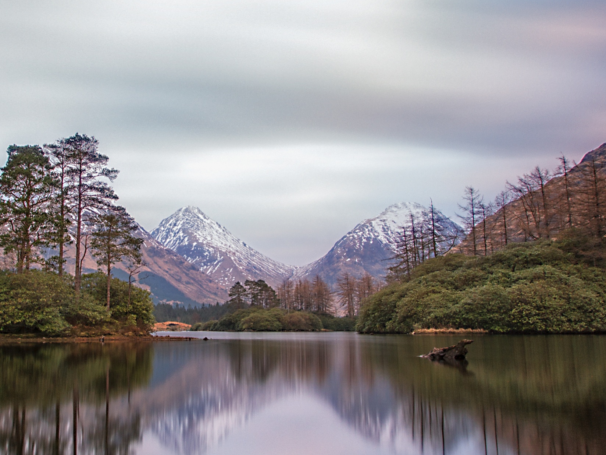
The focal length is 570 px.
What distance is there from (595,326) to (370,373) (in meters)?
44.9

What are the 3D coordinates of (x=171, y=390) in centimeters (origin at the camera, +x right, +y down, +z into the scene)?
(-342, 416, 1431)

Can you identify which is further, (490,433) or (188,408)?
(188,408)

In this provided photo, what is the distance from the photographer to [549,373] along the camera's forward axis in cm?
1802

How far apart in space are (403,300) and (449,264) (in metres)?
10.5

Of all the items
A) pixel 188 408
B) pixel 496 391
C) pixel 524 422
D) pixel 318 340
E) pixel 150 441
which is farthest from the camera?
pixel 318 340

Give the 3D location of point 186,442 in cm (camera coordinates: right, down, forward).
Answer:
(-178, 323, 844)

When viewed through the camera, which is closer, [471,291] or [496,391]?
[496,391]

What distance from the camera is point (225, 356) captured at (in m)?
28.3

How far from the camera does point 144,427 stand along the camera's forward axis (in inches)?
361

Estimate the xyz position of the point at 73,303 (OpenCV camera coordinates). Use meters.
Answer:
(-16.08, 5.30, 37.90)

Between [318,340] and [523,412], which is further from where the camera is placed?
[318,340]

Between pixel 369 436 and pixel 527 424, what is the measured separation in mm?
2474

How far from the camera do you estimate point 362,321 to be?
79.5m

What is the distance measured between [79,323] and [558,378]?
32.7 metres

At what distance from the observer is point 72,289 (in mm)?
38454

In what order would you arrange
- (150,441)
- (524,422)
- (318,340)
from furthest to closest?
(318,340)
(524,422)
(150,441)

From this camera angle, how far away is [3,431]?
26.3ft

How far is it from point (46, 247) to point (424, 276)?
47.5m

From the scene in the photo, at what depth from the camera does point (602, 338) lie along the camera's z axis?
46484 mm

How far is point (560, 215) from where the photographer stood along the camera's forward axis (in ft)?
257

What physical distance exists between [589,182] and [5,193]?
60.3 metres

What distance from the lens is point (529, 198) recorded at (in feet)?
267
